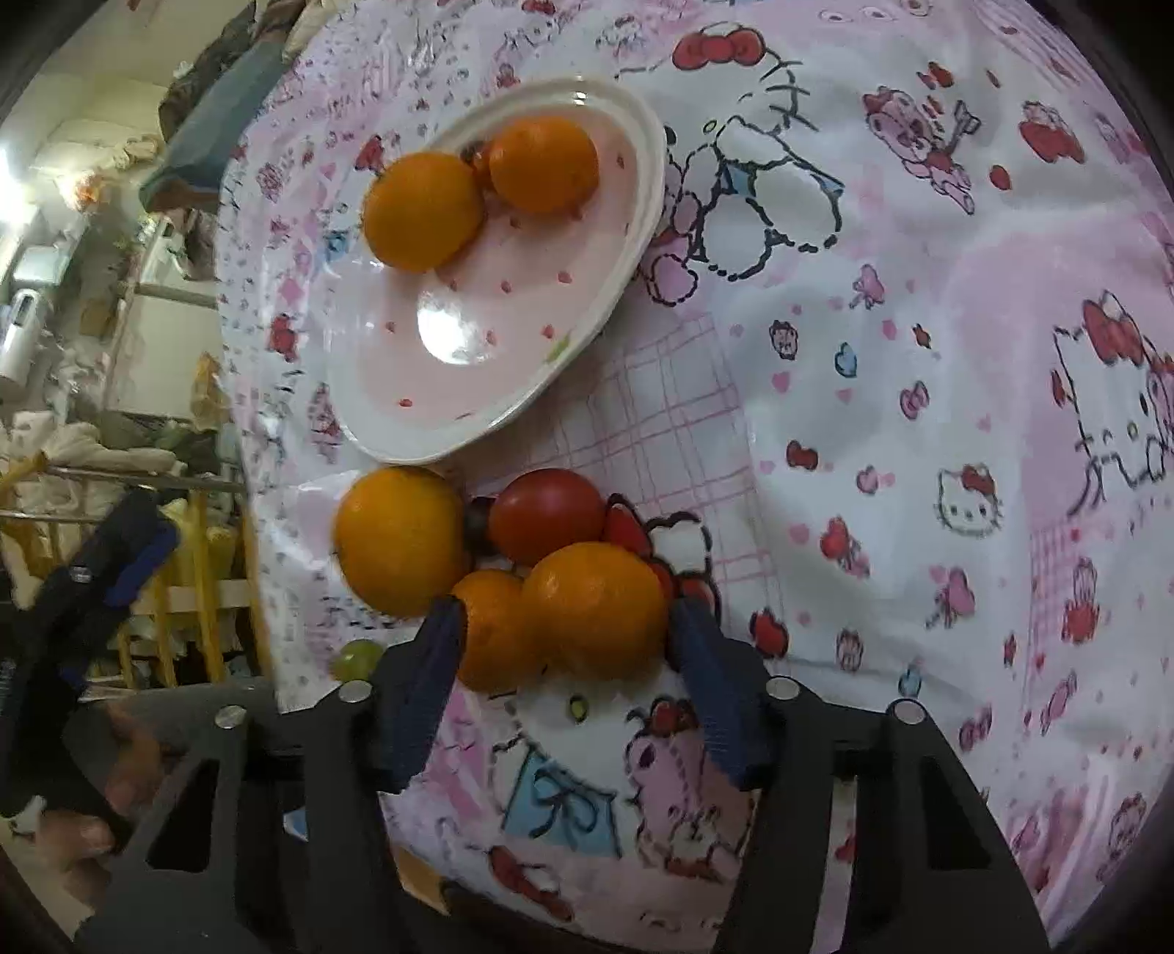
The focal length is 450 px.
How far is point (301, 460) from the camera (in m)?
0.255
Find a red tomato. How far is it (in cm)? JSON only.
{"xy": [547, 514], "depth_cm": 13.5}
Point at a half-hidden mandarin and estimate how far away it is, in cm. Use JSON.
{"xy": [489, 631], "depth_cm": 13.7}
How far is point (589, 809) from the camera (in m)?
0.124
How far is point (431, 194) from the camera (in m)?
0.163
